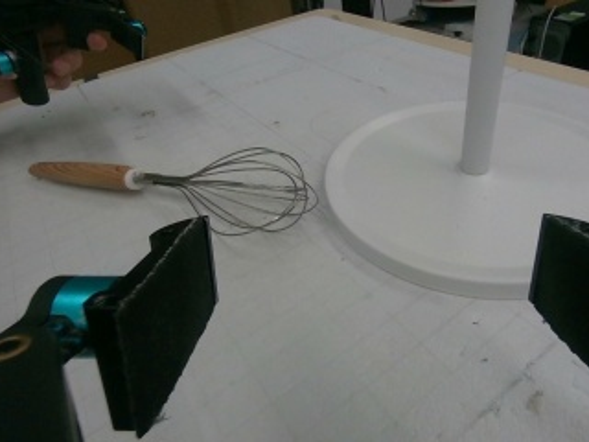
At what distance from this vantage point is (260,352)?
0.645 ft

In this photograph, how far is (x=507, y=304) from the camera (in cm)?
19.0

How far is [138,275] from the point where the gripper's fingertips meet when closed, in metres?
0.059

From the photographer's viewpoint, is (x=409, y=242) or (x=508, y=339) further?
(x=409, y=242)

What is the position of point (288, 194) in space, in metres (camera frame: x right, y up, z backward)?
(-0.004, 0.019, -0.293)

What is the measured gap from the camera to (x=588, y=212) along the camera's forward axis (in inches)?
8.27

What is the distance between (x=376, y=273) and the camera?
8.71 inches

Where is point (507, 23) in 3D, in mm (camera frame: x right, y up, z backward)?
(113, 105, -202)

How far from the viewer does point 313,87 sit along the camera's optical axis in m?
0.437

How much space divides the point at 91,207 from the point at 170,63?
0.334m

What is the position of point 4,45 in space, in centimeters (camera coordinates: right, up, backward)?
(-21.4, 13.1, -31.6)

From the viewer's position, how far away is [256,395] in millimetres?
180

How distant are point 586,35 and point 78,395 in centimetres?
176.2

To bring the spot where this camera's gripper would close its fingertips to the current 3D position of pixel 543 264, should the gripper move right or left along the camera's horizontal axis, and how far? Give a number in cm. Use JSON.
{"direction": "right", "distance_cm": 4.2}

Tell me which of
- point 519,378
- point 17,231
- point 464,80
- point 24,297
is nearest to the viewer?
point 519,378

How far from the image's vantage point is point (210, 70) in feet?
1.749

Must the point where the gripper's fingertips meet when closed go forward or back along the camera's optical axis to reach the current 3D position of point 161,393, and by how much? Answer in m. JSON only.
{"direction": "back", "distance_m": 0.036}

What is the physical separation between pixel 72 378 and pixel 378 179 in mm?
207

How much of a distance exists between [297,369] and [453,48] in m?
0.466

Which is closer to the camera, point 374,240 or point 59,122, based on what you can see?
point 374,240

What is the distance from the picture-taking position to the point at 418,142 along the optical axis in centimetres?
29.8

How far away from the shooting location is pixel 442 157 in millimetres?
277

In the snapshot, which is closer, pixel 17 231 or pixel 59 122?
pixel 17 231

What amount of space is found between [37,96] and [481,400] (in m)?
0.367

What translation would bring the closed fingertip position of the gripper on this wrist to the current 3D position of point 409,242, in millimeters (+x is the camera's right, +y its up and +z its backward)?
(45, -5, -108)

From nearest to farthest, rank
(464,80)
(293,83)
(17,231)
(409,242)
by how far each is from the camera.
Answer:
(409,242)
(17,231)
(464,80)
(293,83)

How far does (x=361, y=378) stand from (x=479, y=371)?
5.2 centimetres
